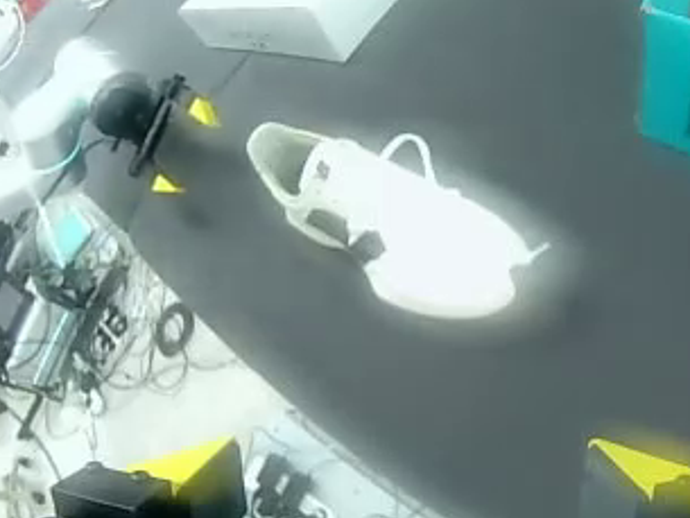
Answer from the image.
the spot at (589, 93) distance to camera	43.2 cm
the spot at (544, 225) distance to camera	40.3 cm
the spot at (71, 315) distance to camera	181.0 cm
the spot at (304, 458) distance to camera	111.5 cm
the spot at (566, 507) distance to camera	30.3 cm
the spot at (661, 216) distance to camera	35.3 cm
